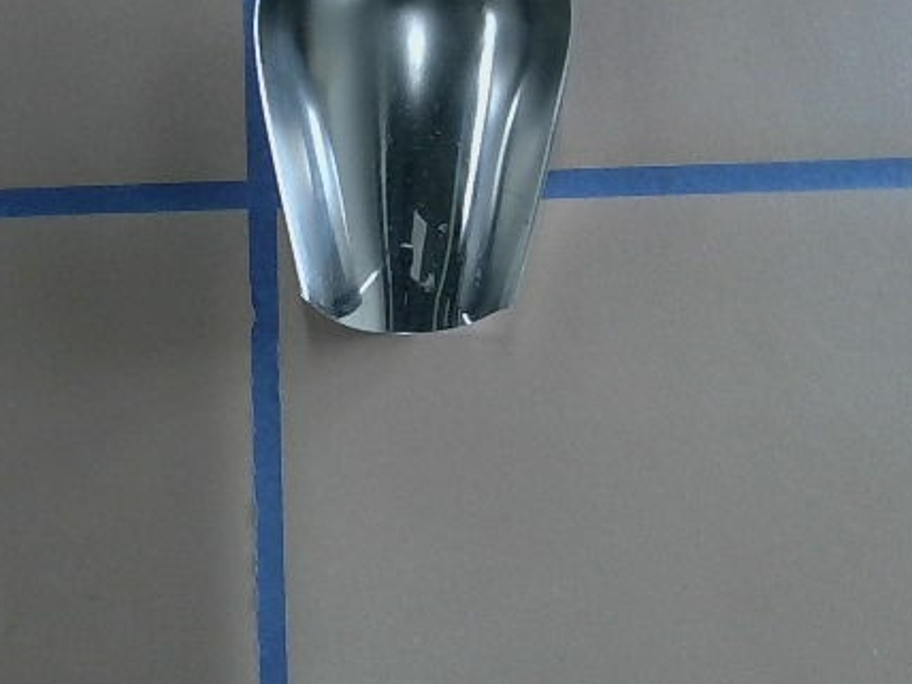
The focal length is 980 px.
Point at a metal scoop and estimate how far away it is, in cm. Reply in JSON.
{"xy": [416, 111], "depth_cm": 31.0}
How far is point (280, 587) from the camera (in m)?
0.34
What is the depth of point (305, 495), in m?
0.34
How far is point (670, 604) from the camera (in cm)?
33.5
